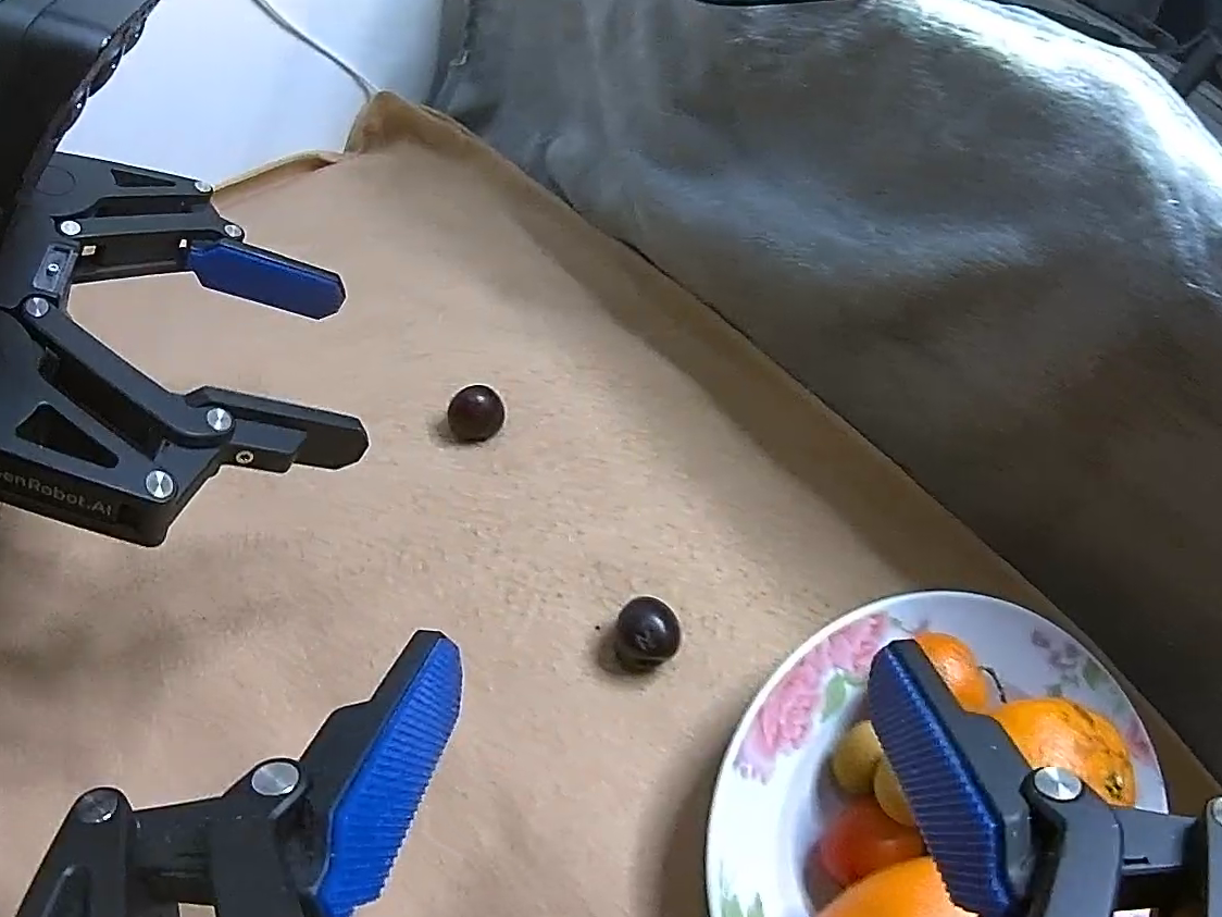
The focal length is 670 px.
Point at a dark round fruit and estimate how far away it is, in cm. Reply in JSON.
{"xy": [645, 635], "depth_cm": 21.0}
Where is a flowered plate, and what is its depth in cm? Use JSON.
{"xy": [777, 797], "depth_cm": 18.3}
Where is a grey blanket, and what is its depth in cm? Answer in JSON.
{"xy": [959, 212], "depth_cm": 19.5}
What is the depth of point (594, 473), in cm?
26.8
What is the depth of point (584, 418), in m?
0.284
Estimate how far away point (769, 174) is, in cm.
24.6
